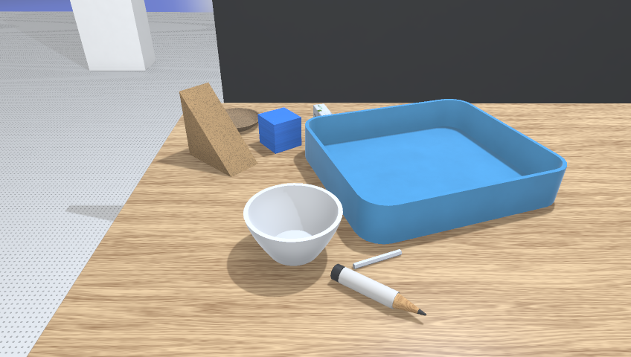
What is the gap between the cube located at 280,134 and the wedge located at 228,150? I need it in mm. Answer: About 37 mm
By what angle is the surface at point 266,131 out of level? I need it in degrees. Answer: About 90°
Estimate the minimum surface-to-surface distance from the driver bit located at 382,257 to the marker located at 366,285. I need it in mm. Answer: About 13 mm
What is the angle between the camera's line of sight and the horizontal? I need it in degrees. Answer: About 32°
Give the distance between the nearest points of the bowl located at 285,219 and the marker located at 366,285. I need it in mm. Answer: About 21 mm
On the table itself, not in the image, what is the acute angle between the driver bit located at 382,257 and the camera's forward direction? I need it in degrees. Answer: About 67°
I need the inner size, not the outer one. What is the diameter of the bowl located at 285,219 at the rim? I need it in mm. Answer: About 90 mm
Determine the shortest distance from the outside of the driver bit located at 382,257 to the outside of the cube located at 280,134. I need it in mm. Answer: About 254 mm
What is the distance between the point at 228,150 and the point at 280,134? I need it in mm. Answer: About 79 mm
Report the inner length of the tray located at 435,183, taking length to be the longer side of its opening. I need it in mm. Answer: About 261 mm
